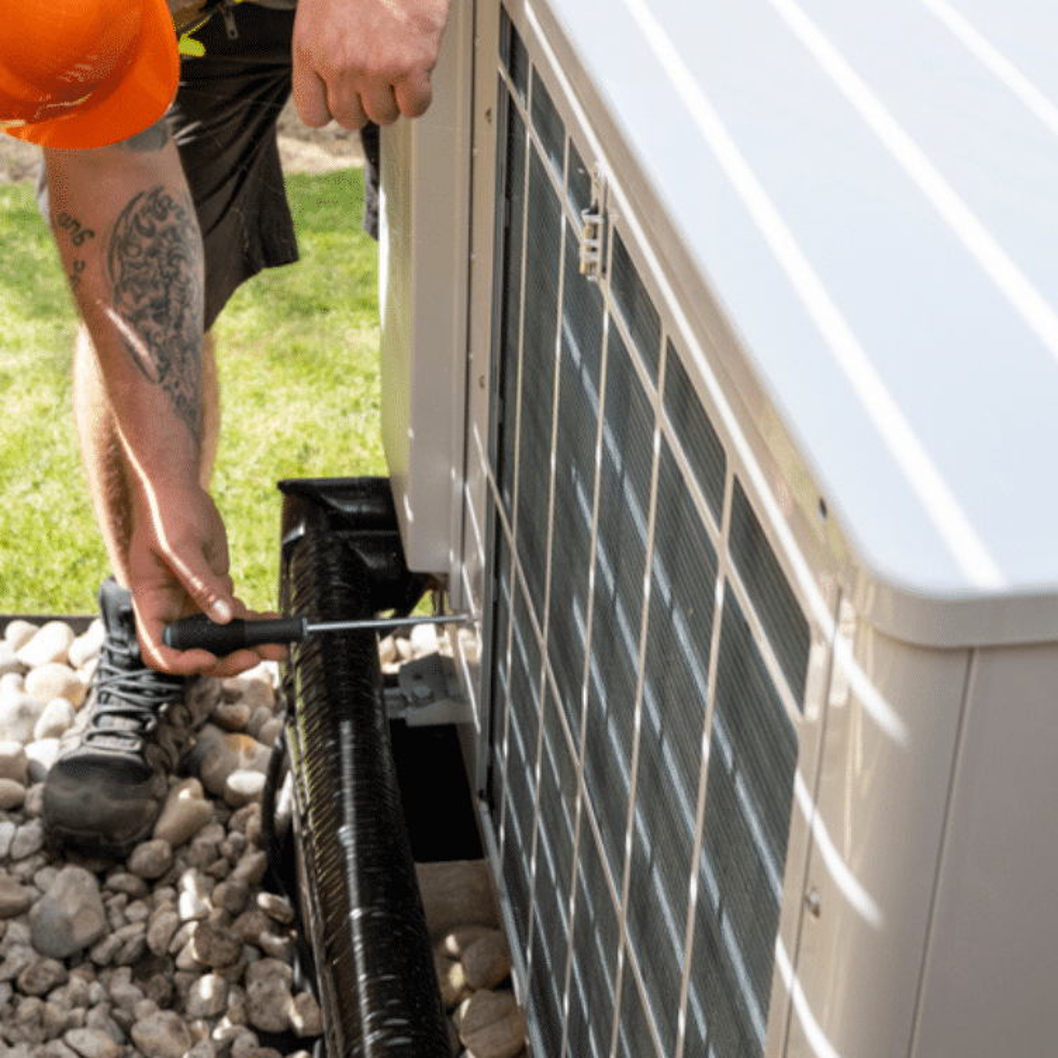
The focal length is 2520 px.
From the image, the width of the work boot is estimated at 0.11m.
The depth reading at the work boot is 2.29m.
